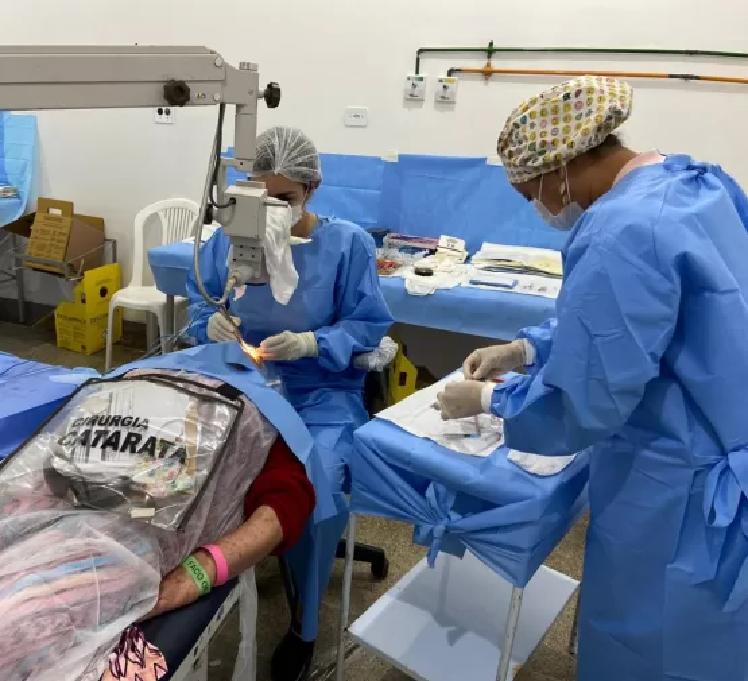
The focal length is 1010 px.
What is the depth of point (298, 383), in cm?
263.4
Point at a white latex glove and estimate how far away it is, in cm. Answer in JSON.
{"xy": [495, 360], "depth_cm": 217.1}
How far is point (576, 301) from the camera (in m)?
1.722
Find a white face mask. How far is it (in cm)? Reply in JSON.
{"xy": [562, 215], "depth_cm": 193.5}
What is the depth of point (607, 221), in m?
1.708
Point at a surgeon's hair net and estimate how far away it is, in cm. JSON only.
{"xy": [562, 124], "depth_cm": 181.5}
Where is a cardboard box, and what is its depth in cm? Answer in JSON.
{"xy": [89, 312], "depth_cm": 439.1}
